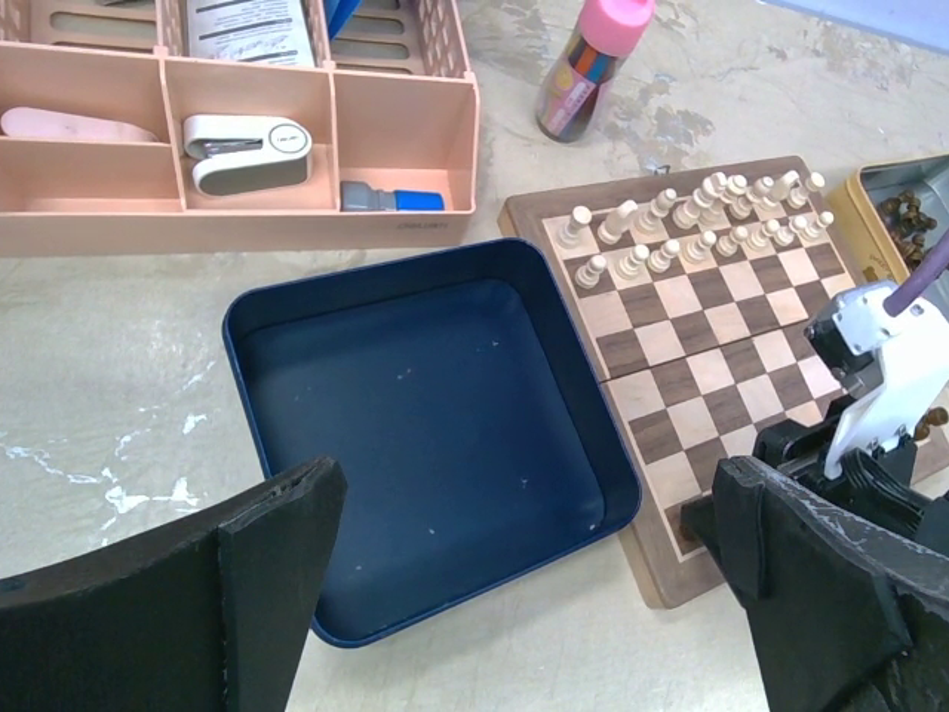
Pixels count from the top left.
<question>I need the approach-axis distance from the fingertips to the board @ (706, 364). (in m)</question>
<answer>0.218 metres</answer>
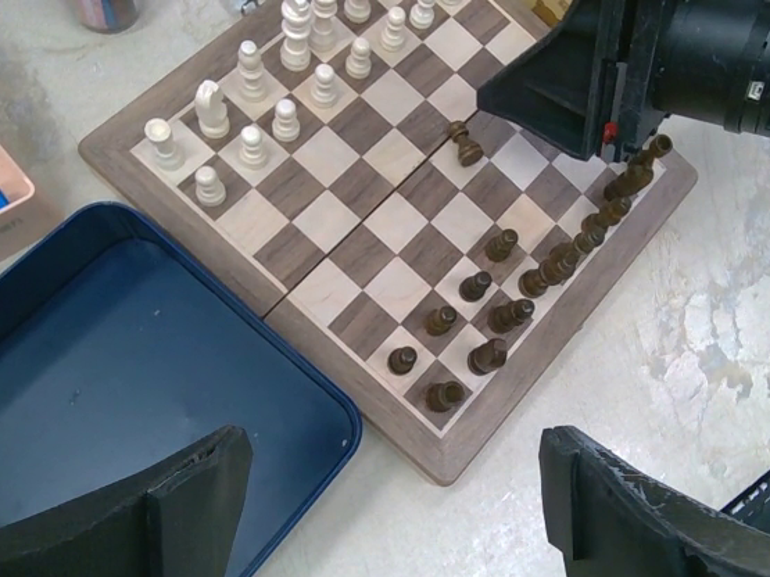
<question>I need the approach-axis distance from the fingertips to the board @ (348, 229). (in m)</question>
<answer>0.207 metres</answer>
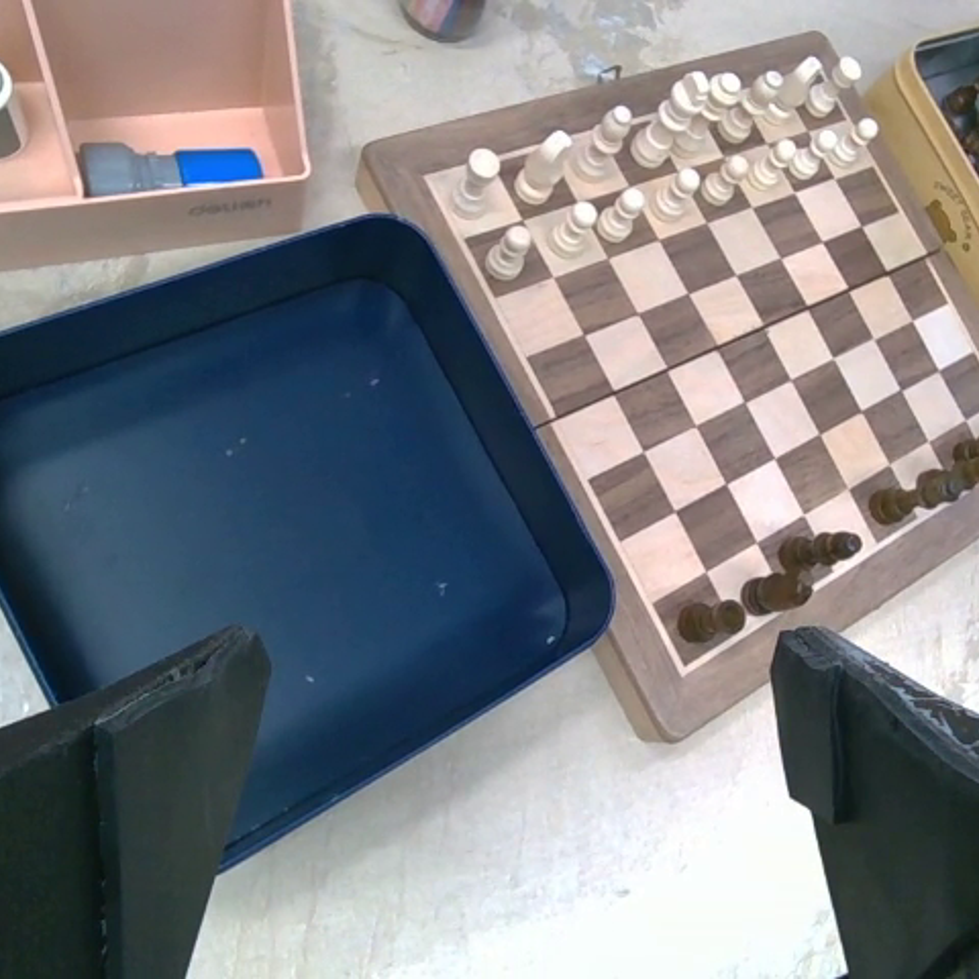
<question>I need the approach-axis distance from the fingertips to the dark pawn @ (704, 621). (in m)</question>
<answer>0.127 metres</answer>
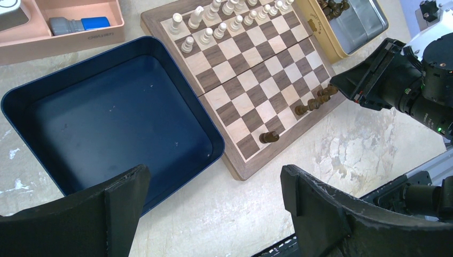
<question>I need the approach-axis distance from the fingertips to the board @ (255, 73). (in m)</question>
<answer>0.245 metres</answer>
